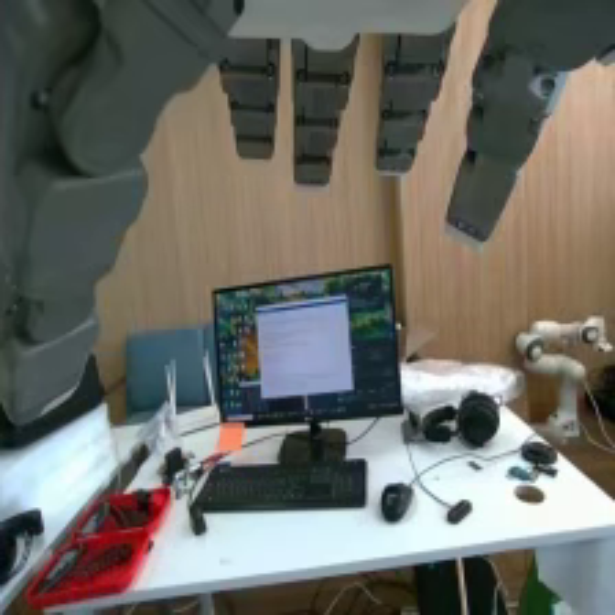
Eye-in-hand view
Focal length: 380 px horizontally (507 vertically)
Look at the monitor: is the red tray near (102, 547) to its left or its right in the photo? -> Left
Relative to the photo, should the red tray near (102, 547) be pushed down or up so it arrives at the monitor? -> Up
